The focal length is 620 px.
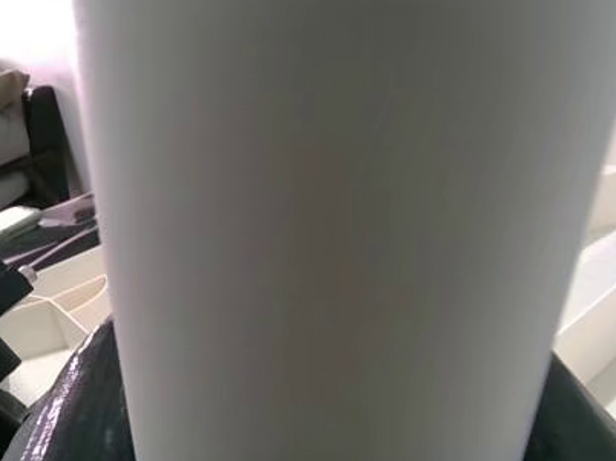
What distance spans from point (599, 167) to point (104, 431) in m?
0.053

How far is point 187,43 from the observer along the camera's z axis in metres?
0.046

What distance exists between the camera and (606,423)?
66mm

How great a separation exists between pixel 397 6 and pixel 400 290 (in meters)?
0.022

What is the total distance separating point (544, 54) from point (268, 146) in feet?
0.073

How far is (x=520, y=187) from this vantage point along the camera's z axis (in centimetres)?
5.3

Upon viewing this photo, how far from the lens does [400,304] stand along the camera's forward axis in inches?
2.11

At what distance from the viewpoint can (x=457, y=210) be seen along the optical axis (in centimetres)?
5.2

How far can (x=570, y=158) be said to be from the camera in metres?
0.055

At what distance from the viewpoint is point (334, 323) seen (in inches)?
2.10

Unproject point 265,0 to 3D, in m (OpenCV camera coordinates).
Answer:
(-0.003, -0.016, 0.044)

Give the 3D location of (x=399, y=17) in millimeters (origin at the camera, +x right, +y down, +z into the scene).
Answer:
(6, -15, 45)

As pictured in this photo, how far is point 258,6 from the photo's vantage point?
44mm

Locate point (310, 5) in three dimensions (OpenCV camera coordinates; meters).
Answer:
(0.000, -0.016, 0.044)

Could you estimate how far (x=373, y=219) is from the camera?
50 mm
